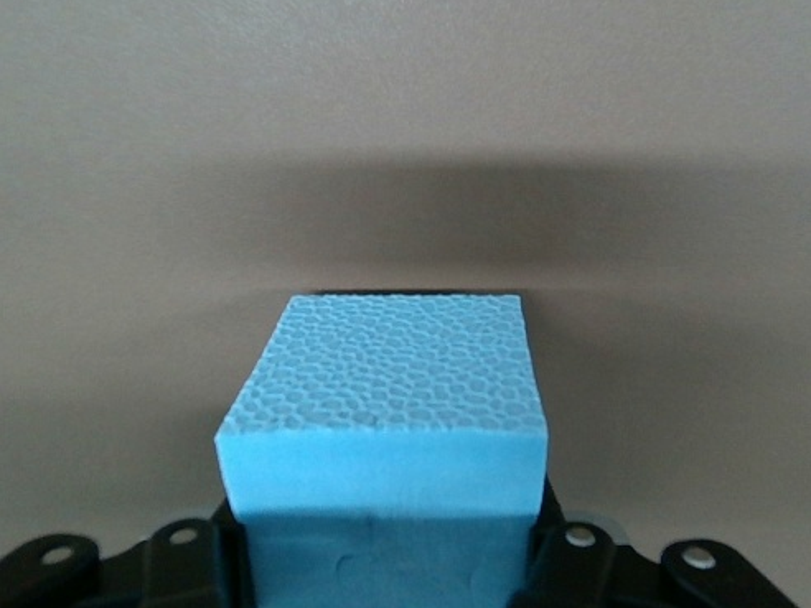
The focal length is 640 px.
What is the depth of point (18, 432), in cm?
17.9
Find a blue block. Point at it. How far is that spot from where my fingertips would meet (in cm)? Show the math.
Where the fingertips would meet: pixel (400, 475), depth ~ 16.4 cm
Blue block: pixel (381, 440), depth ~ 11.2 cm
Forward = object depth - fingertip depth = 11.2 - 16.4 = -5.2 cm
Right of the fingertips ~ 0.0 cm
Down from the fingertips ~ -2.6 cm
Total distance = sqrt(forward**2 + right**2 + down**2) = sqrt((-5.2)**2 + 0.0**2 + (-2.6)**2) = 5.8 cm
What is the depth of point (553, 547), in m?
0.111
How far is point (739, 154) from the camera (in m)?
0.168
